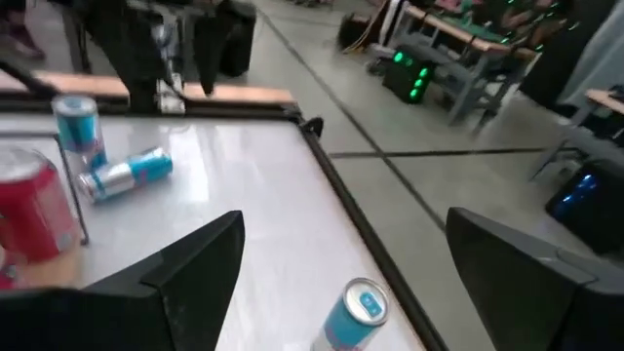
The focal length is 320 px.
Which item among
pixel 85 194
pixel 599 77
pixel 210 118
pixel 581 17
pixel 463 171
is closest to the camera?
pixel 85 194

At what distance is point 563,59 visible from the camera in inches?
165.68

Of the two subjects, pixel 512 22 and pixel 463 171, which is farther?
pixel 512 22

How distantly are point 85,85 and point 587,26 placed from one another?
17.679 feet

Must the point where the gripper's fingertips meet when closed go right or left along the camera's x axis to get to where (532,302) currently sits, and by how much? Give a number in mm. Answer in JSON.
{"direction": "right", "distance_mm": 39}

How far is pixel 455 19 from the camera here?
11.236 ft

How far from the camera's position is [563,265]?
0.069 m

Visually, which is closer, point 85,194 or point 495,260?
point 495,260

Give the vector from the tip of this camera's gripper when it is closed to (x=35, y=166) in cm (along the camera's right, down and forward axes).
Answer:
(-27.0, -2.7, 18.9)

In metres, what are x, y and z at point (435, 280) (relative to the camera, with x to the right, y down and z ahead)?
(0.679, 0.566, 1.703)

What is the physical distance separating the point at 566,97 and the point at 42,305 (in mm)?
5308

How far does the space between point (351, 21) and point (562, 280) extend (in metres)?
5.205

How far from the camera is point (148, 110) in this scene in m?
0.695

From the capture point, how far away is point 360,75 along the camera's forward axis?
4.064 meters

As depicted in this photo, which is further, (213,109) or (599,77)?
(599,77)

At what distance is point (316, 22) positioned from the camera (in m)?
5.527

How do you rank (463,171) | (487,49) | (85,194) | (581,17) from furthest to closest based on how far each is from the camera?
(581,17)
(487,49)
(463,171)
(85,194)

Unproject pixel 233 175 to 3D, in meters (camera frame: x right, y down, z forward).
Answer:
(-0.146, 0.002, 0.615)

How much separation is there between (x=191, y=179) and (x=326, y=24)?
5.668m

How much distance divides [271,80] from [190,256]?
3319 mm

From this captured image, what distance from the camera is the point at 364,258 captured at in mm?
536

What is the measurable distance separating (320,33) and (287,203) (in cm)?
502.6

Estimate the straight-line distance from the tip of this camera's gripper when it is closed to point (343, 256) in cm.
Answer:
43.8

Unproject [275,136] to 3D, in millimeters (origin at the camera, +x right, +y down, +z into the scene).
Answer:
(-81, -94, 763)

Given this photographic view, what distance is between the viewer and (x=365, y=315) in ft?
0.997

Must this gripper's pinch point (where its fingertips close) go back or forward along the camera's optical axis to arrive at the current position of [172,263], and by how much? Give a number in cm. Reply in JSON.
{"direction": "back", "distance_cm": 4.2}

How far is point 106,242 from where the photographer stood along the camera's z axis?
0.441 metres
